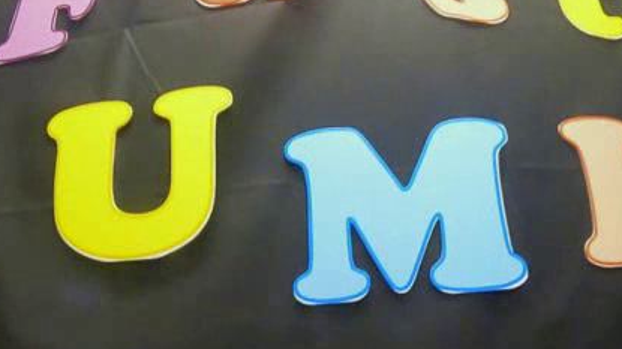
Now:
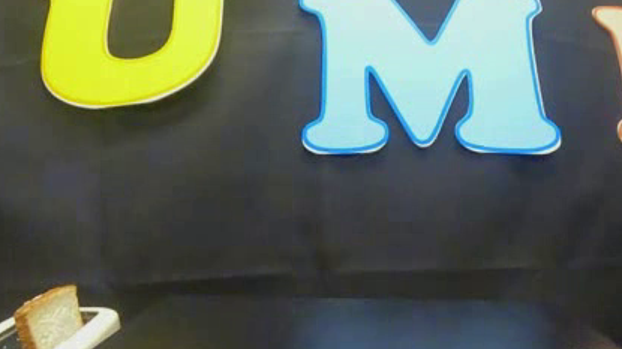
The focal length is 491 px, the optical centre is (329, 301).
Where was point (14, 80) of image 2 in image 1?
[31, 225]
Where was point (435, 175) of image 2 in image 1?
[413, 318]
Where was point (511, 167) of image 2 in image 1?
[484, 301]
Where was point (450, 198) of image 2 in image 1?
[428, 337]
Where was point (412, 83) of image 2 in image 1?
[390, 231]
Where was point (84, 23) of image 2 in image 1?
[90, 172]
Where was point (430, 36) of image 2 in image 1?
[405, 182]
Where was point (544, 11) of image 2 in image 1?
[511, 139]
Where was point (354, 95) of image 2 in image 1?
[338, 247]
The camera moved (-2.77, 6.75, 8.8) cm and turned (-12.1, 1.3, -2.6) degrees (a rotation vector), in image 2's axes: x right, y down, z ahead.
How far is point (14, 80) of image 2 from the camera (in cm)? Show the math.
Same point in image 1: (31, 225)
Lens distortion: too large to triangulate
Depth by eye ≈ 52.8 cm
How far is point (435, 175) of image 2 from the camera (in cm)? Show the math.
Same point in image 1: (413, 318)
Lens distortion: too large to triangulate
Depth by eye ≈ 60.0 cm
